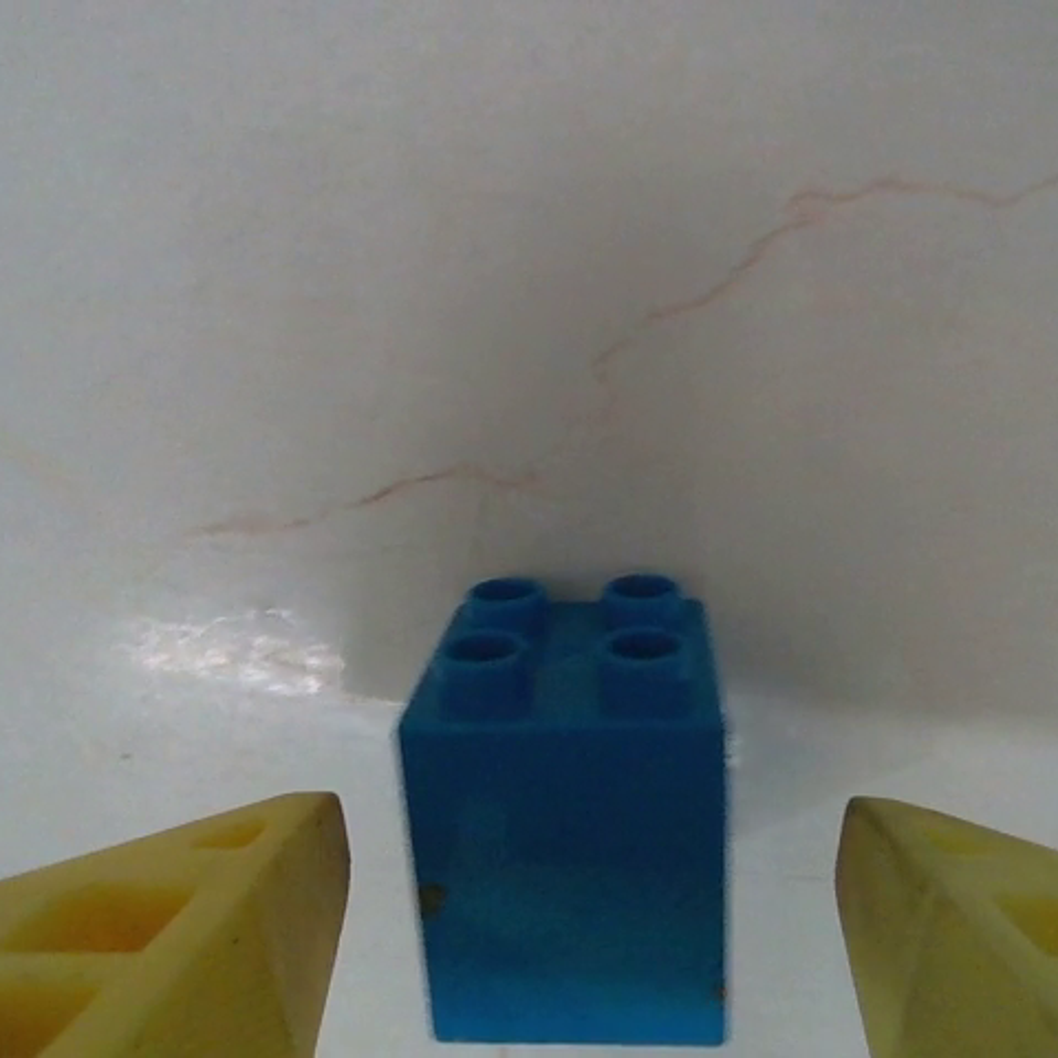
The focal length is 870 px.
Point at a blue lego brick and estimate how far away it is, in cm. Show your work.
Location: (565, 781)
Edges: (406, 808), (726, 808)
Size in the image = 726 - 406 = 320 px
Real size ≈ 3.0 cm
Distance from the camera = focal length * real size / size in the image = 870 * 3.0 / 320 = 8.2 cm
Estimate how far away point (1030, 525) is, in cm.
10.4
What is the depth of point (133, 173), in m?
0.098
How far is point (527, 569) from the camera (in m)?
0.109
